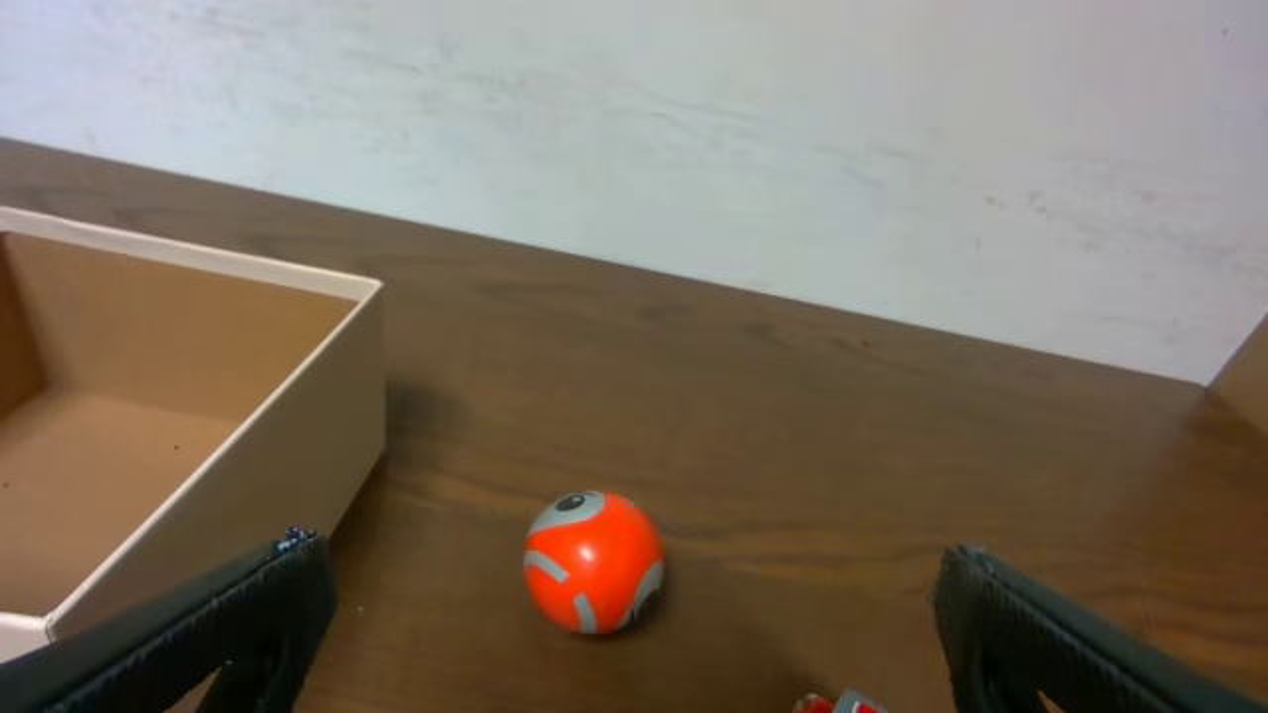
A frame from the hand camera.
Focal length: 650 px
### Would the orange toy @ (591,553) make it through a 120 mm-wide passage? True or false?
true

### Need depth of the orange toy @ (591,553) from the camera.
Around 9.7 in.

